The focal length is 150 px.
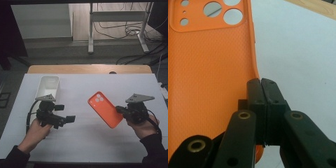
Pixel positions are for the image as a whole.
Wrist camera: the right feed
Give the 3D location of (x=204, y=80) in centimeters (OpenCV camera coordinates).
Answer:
(-3.3, -0.3, 10.5)

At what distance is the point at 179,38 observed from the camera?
0.11m

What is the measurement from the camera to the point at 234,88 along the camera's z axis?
10.7cm

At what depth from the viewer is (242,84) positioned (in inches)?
4.32

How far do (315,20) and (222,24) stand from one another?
306 mm

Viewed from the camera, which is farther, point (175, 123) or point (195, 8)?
point (195, 8)

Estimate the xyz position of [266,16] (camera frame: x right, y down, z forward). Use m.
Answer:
(0.035, -0.164, 0.370)

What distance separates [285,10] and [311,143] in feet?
1.29

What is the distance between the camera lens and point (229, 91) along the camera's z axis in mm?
105

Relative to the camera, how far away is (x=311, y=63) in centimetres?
28.7

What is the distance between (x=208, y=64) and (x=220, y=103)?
3.0cm

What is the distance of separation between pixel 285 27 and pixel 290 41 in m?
0.05

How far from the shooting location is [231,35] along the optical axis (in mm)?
123

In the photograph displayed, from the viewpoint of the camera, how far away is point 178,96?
0.10m

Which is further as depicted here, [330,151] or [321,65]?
[321,65]

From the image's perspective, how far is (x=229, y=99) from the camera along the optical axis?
10.4 cm

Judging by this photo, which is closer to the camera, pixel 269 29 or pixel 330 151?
pixel 330 151
